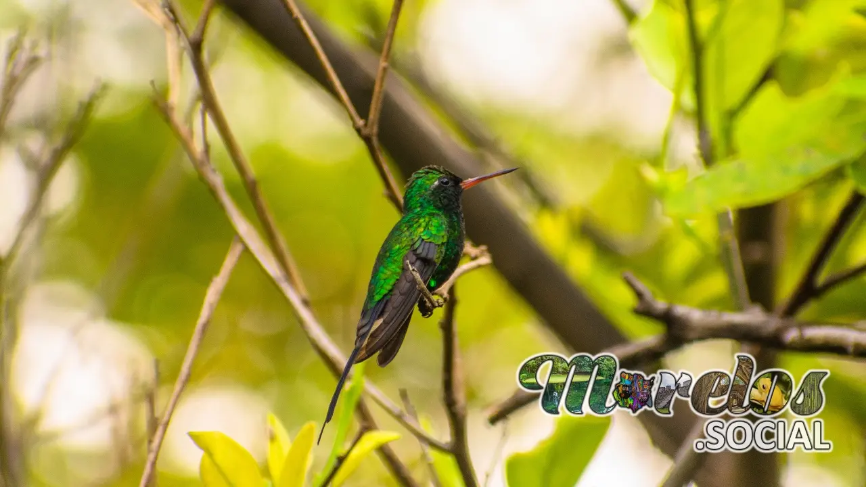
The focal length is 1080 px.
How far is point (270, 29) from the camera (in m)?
0.367
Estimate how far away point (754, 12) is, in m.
0.321
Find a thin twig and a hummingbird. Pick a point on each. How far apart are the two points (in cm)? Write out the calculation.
Thin twig: at (192, 353), depth ≈ 26.9 cm
Hummingbird: at (404, 254), depth ≈ 27.8 cm
Offset in the image plane ≈ 5.8 cm
Depth offset = 27.8 - 26.9 = 0.9 cm
Total distance = √(offset in the image plane² + depth offset²) = √(5.8² + 0.9²) = 5.9 cm
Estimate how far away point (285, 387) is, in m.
0.417
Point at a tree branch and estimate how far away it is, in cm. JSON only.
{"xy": [279, 274], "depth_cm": 30.4}
